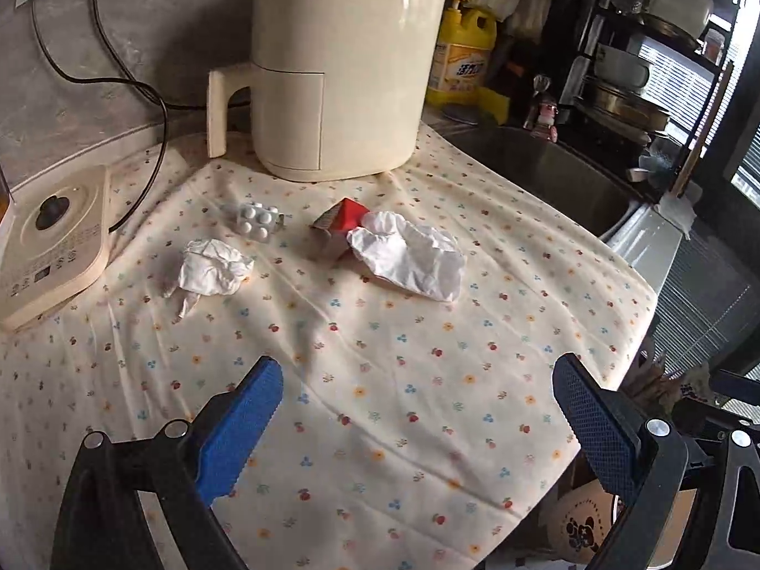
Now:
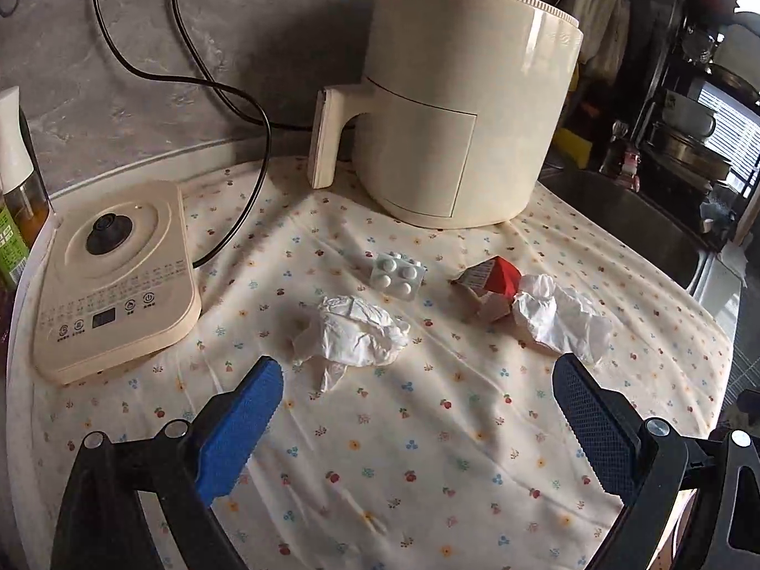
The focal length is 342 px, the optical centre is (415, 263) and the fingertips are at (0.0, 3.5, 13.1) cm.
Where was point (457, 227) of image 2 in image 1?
[330, 179]
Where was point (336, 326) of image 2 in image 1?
[190, 261]
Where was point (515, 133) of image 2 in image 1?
[384, 89]
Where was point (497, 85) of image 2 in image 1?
[353, 46]
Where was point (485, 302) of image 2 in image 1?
[331, 241]
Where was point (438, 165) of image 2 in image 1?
[299, 123]
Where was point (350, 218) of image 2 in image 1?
[235, 179]
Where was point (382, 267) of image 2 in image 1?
[244, 215]
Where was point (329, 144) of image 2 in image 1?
[217, 118]
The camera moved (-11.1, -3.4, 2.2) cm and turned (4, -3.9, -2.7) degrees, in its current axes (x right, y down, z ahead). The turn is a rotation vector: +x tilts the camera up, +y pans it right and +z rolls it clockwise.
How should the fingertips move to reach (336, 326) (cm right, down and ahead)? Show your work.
In image 1: (190, 261)
Lens distortion: too large to triangulate
Estimated depth ~ 21.9 cm
Right of the camera ~ -5.3 cm
Down from the camera ~ 4.2 cm
Offset = (right, down, depth) - fingertips = (-5.3, 4.2, 21.9) - (0.0, 3.5, 13.1) = (-5.3, 0.7, 8.8) cm
Between the fingers? no
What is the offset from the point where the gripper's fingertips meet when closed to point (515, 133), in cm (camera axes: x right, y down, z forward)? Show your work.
In image 1: (384, 89)
Lens distortion: too large to triangulate
Estimated depth ~ 30.0 cm
Right of the camera ~ 9.5 cm
Down from the camera ~ -12.4 cm
Offset = (right, down, depth) - fingertips = (9.5, -12.4, 30.0) - (0.0, 3.5, 13.1) = (9.5, -15.9, 16.9) cm
Between the fingers? no
